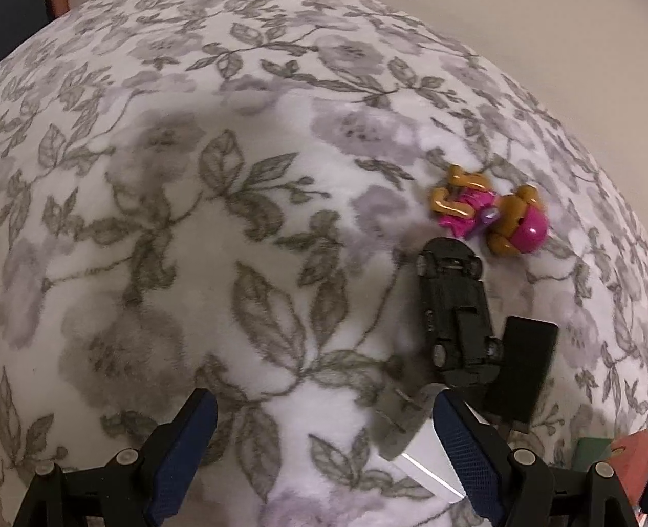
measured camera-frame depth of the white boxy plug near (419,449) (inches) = 4
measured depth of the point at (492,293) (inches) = 7
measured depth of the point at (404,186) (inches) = 7
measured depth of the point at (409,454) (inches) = 4
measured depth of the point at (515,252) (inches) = 7
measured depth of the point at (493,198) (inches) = 7
